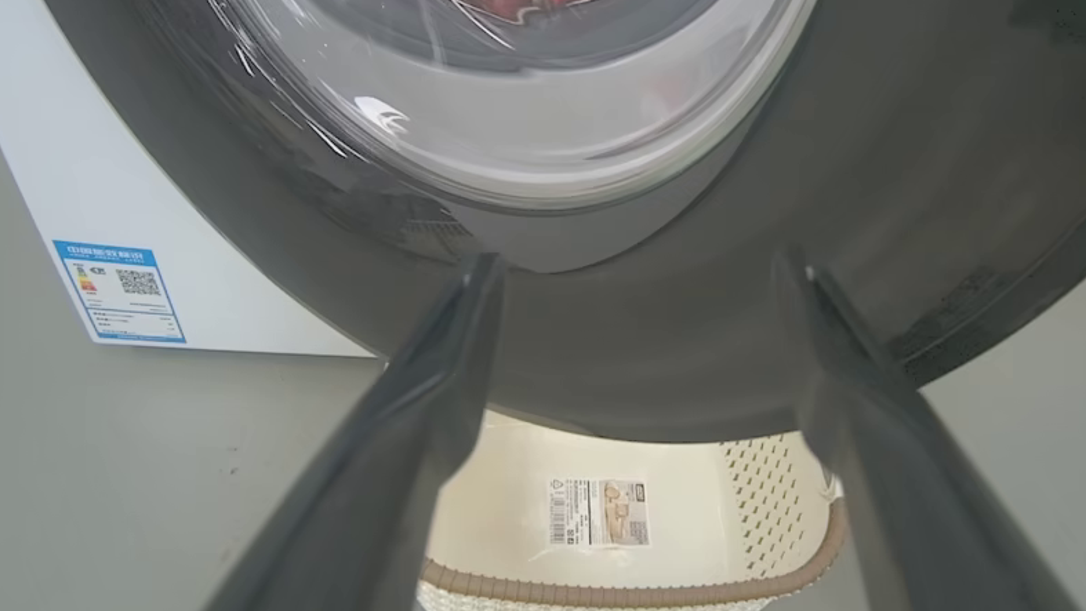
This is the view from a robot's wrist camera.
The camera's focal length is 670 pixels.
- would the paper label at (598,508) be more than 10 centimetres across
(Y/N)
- N
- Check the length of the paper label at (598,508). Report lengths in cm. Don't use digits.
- Eight centimetres
